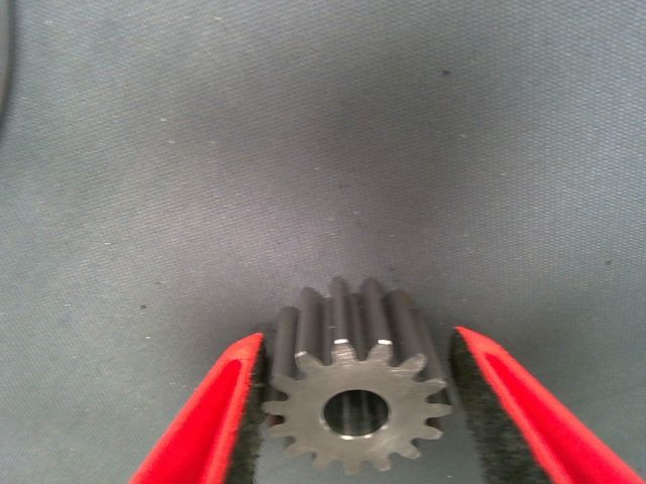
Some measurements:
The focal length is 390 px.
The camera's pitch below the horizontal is 65 deg.
